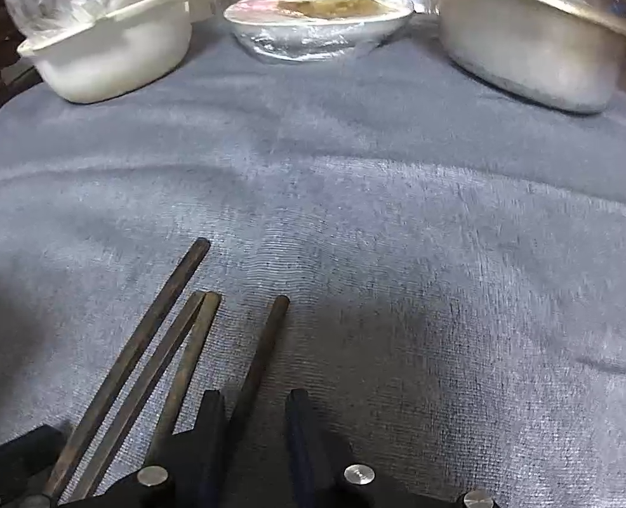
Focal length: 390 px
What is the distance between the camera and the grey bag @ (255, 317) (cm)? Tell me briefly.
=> The camera can't see the grey bag from here.
Point to any chopsticks.
=> (134, 356)
Camera-to-surface at (33, 80) range (cm)? Tell me briefly.
=> Measured from the camera, the surface at (33, 80) is 42.1cm away.
